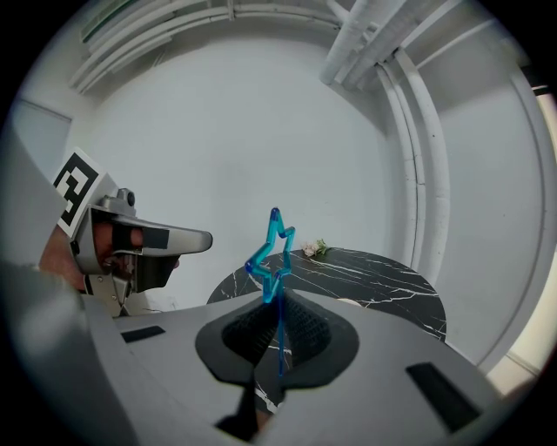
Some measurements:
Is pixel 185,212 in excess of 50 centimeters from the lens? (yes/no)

yes

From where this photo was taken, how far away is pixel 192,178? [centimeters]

74.2 centimeters

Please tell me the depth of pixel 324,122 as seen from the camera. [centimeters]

79.9 centimeters

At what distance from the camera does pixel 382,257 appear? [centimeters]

60.8 centimeters

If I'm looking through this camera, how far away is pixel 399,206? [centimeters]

86.1 centimeters

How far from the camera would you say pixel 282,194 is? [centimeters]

82.8 centimeters

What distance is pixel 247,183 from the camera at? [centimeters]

79.2 centimeters

